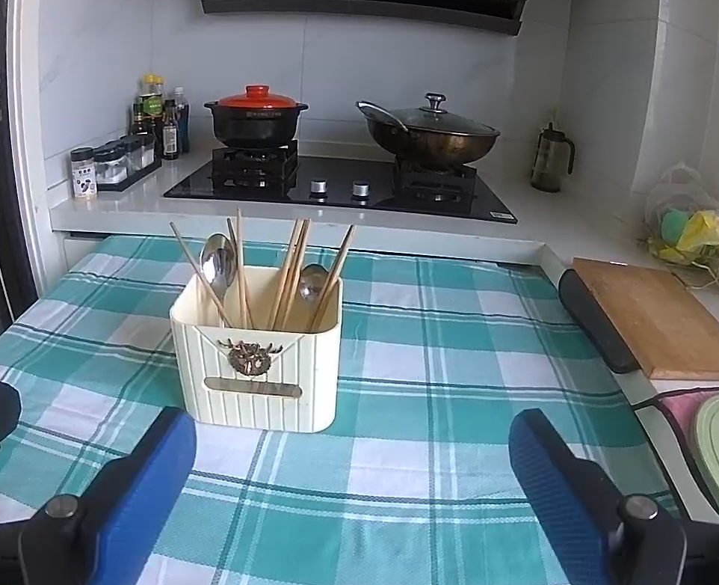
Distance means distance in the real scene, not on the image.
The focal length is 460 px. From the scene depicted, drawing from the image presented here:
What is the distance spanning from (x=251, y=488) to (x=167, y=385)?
0.179 metres

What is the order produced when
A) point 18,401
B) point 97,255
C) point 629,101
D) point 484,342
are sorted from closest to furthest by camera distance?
point 18,401 < point 484,342 < point 97,255 < point 629,101

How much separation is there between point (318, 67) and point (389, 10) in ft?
0.907

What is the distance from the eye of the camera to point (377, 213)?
89.4 cm

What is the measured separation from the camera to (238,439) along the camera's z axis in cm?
44.1

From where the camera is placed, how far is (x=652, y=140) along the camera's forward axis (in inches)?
31.83

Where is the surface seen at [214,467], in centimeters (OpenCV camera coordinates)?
(-13.8, 16.9, 40.3)

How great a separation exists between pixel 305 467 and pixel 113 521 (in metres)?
0.368

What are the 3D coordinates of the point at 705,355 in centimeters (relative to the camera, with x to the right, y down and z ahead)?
(46.4, 8.7, 48.3)

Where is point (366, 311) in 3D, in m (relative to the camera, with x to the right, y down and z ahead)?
(0.010, 0.028, 0.681)

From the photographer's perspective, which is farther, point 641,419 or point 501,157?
point 501,157

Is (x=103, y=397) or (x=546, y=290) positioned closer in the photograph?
(x=103, y=397)

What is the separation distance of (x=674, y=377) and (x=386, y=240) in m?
0.549

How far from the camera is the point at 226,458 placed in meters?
0.417

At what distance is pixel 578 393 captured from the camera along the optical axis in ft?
1.757

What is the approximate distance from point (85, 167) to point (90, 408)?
2.079 feet

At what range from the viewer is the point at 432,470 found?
42.7 cm

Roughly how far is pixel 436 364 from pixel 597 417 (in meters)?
0.220

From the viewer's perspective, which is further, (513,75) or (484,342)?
(513,75)

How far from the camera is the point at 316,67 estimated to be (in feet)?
4.013

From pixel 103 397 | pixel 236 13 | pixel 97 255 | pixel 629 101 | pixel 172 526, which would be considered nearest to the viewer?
pixel 172 526

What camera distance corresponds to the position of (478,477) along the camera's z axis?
1.378 ft

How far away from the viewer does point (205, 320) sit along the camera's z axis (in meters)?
0.488
